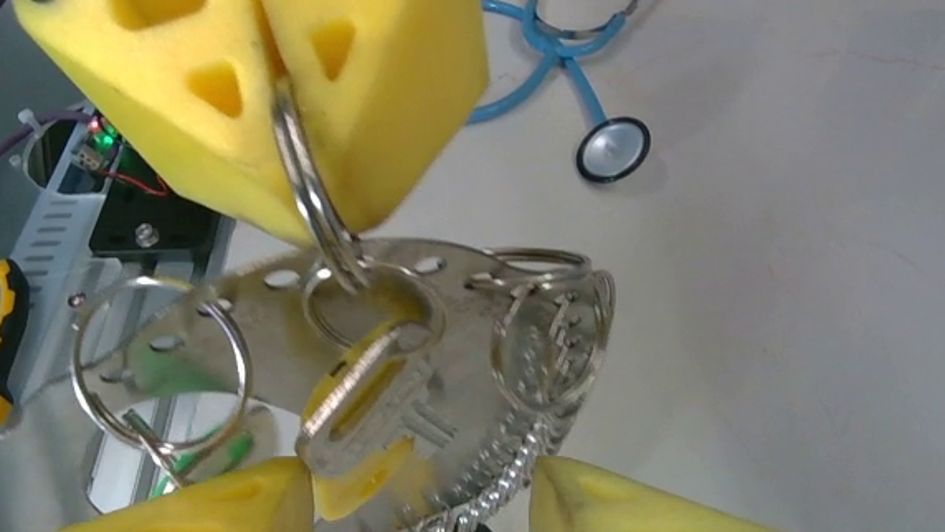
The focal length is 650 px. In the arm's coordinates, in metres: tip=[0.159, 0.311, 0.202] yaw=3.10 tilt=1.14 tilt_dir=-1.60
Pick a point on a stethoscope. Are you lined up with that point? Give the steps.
Stethoscope: at (617, 146)
Where the gripper would land, going straight down: below the image
Error right in the image: about 0.113 m
Error up in the image: about 0.264 m
Image right, in the arm's axes = (cos(yaw), sin(yaw)) = (cos(3.10), sin(3.10)) = (-0.999, 0.042)
Image up, in the arm's axes = (-sin(yaw), cos(yaw)) = (-0.042, -0.999)
Move = error right * image right + error up * image up = 0.113 * (-0.999, 0.042) + 0.264 * (-0.042, -0.999) = (-0.124, -0.259) m
Goal = tip + move = (0.159, 0.311) + (-0.124, -0.259) = (0.035, 0.052) m
Distance to move = sqrt((-0.124)^2 + (-0.259)^2) = 0.287 m
Lined up (within 0.02 m)? 0.287 >= 0.02, so no
